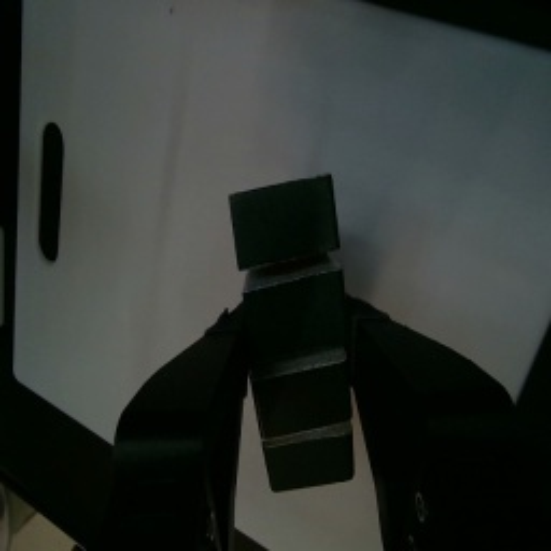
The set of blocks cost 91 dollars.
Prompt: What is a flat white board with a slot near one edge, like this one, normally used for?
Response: Chopping food

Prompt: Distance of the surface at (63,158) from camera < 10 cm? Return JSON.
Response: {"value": false}

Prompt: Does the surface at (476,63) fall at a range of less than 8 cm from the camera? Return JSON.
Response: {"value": false}

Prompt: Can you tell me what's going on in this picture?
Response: Two black gripper fingers reach in from the bottom, on either side of a column of dark, greenish rectangular blocks. Beneath them is a large pale board with rounded corners and a slot near its left edge. The whole scene is dimly lit.

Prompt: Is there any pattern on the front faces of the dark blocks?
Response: No, their front faces look plain and dark, without any clear pattern.

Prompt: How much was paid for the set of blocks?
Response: The set of blocks cost 91 dollars.

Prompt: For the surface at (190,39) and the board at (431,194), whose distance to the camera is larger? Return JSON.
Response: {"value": "surface at (190,39)"}

